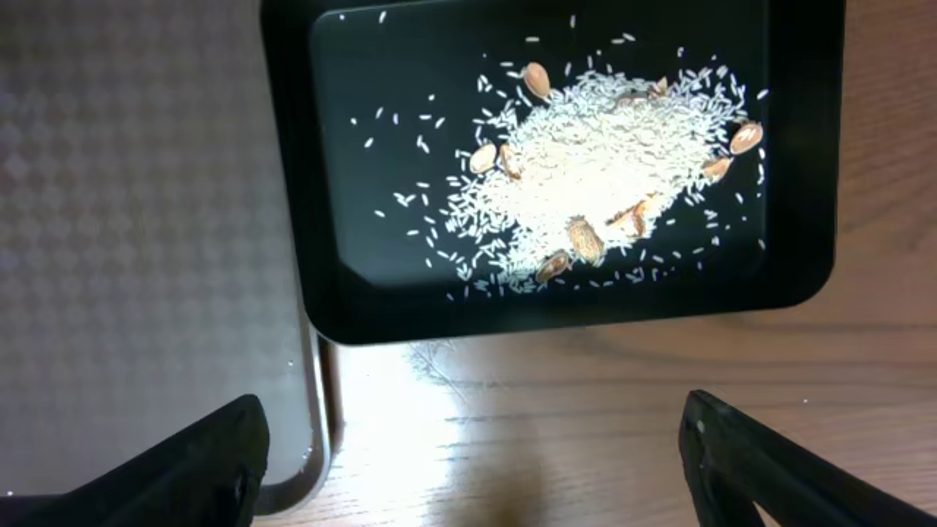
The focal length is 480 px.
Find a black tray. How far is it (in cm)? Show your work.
Pixel: (356, 65)
Edge pixels: (286, 172), (836, 172)
Size in the image = 836 − 286 = 550 px
Real size ≈ 27.7 cm
Depth = focal length × real size / size in the image = 480 × 27.7 / 550 = 24.2 cm
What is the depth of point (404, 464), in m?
0.306
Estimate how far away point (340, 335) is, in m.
0.252
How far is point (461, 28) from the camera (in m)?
0.256
